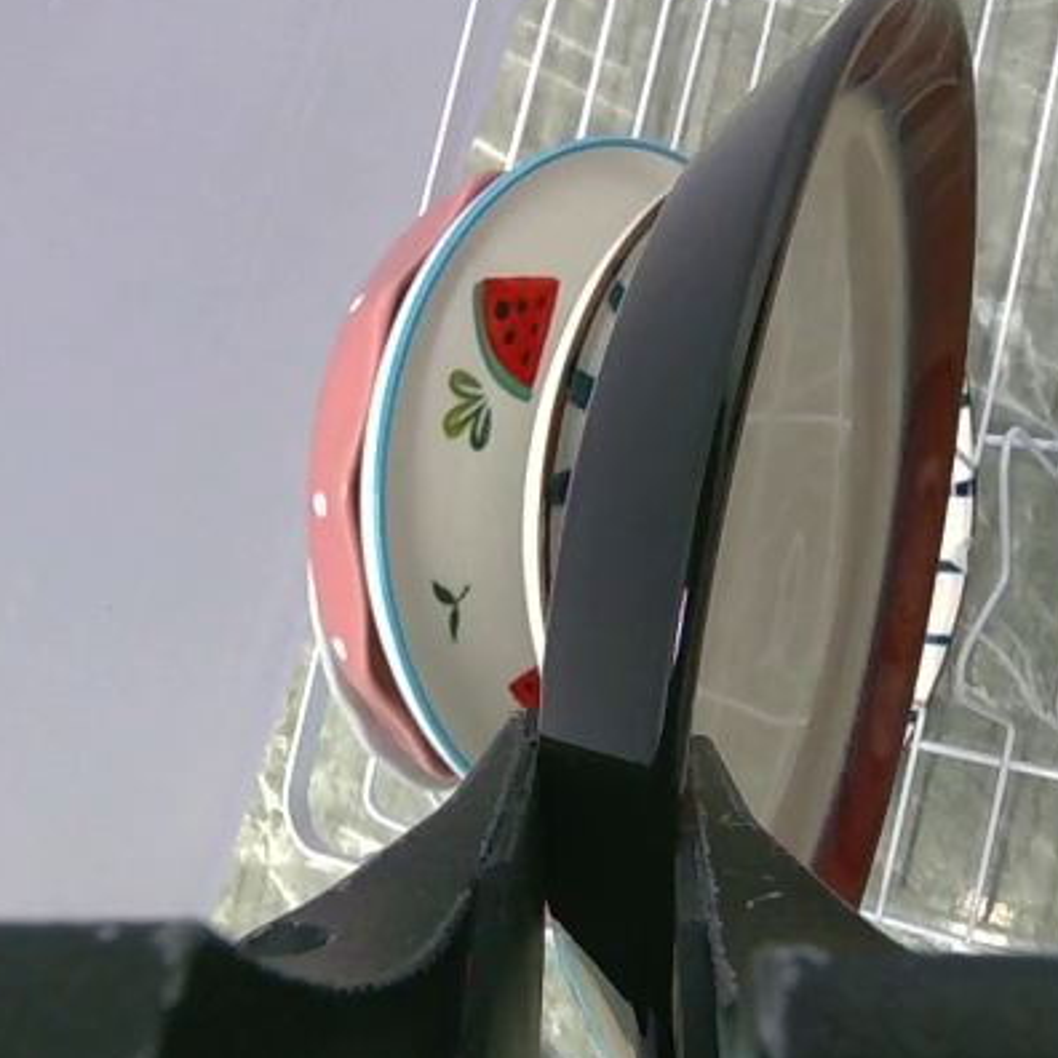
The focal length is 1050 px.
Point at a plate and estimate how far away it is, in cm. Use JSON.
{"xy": [492, 295], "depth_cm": 27.3}
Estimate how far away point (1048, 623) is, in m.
0.373
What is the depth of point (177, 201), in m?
0.395
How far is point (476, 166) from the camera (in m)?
0.504
